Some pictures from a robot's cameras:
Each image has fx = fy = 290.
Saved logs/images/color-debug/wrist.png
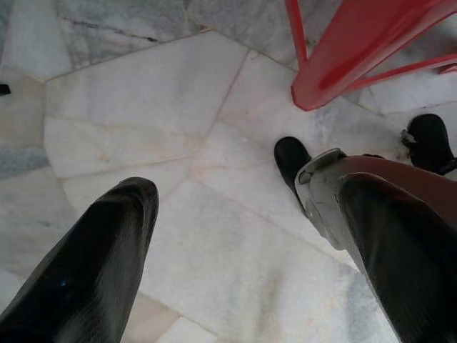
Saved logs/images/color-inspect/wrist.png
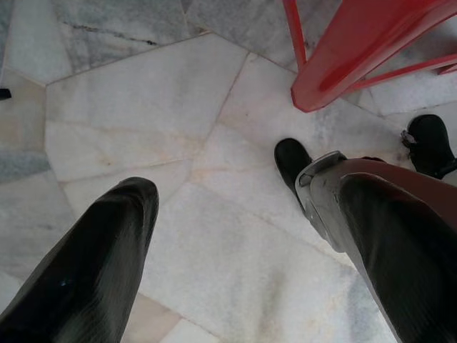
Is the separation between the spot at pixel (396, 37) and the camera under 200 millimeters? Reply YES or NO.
NO
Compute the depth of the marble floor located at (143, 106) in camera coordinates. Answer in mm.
656
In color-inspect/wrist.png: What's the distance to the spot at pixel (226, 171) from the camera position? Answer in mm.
656
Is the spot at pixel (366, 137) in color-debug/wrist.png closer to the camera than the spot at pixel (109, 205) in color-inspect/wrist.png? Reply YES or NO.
NO
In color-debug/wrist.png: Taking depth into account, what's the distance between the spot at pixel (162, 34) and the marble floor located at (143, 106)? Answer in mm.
161
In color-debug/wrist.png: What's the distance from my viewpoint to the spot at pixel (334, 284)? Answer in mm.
662
